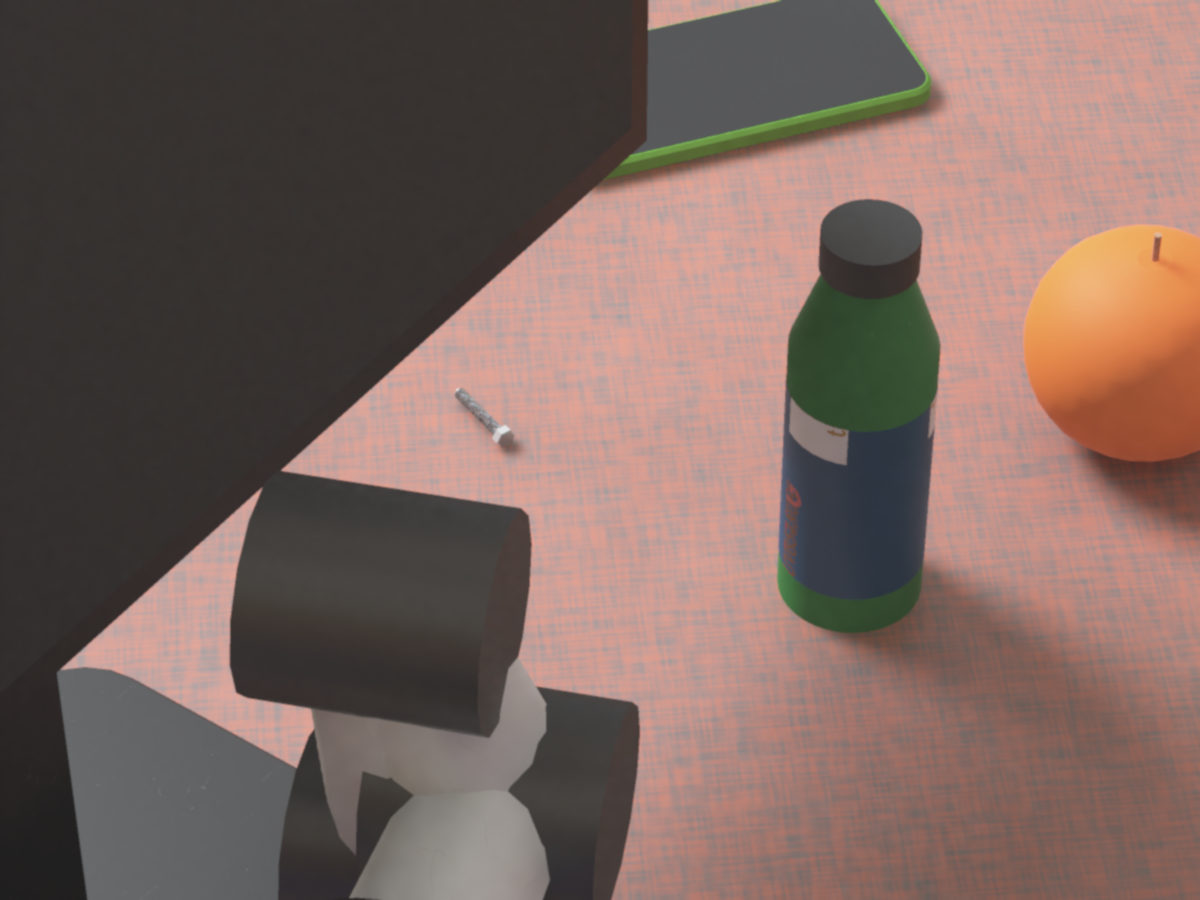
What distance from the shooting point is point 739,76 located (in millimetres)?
1431

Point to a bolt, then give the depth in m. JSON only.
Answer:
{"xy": [485, 418], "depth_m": 1.304}

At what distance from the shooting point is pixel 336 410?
1120mm

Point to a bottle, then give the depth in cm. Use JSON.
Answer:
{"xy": [859, 426], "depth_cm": 117.9}

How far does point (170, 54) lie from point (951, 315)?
0.439 m

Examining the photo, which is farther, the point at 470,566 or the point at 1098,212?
the point at 1098,212

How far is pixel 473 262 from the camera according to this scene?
115.1 cm

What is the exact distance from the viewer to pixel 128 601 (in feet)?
3.498

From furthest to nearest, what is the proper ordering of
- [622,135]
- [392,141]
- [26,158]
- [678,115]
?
[678,115] > [622,135] > [392,141] > [26,158]

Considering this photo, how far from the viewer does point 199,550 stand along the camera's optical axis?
1.265 meters

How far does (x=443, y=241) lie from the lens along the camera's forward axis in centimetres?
113.1

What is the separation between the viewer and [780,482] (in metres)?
1.289

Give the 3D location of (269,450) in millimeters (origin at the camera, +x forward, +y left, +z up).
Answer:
(1096, 91, 0)

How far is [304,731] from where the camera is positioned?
1209mm

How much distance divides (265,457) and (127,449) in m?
0.070

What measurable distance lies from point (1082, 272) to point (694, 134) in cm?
19.5

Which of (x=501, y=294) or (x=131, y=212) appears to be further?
(x=501, y=294)

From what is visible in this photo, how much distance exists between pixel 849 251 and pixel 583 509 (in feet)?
0.556

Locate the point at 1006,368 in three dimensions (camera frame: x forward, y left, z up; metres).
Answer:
(1.329, -0.136, 0.027)
